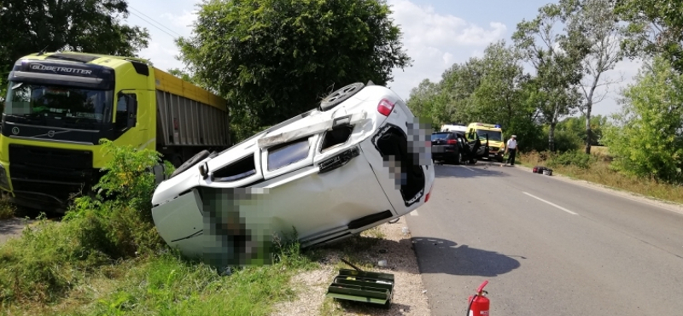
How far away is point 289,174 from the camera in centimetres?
565

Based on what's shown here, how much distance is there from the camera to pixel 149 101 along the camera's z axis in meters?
11.6

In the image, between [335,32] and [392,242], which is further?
[335,32]

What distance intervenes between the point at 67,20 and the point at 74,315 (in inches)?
957

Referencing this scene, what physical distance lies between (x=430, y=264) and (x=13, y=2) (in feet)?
80.4

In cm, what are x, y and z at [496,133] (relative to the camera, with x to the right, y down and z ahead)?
(1020, -160, 3253)

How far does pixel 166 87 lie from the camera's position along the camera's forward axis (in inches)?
513

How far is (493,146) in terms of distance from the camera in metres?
31.5

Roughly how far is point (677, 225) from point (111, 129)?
11.8 meters

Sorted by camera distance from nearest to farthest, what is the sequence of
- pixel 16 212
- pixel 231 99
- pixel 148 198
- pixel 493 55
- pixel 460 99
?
pixel 148 198
pixel 16 212
pixel 231 99
pixel 493 55
pixel 460 99

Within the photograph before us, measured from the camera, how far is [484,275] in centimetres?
604

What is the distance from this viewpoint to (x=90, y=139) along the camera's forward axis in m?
9.58

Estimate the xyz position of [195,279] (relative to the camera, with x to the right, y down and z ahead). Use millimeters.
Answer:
(-1626, 1359, 5520)

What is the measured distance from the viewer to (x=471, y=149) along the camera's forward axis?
26406 mm

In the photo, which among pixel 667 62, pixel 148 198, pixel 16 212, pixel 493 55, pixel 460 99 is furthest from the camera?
pixel 460 99

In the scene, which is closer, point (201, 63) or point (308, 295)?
point (308, 295)

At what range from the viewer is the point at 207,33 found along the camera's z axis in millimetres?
22859

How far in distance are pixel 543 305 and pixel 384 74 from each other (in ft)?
65.7

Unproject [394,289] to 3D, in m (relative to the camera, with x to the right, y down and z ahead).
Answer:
(0.56, 1.40, 5.29)

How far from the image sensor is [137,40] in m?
32.3

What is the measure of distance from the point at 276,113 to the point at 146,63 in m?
10.6

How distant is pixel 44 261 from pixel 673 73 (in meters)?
20.5
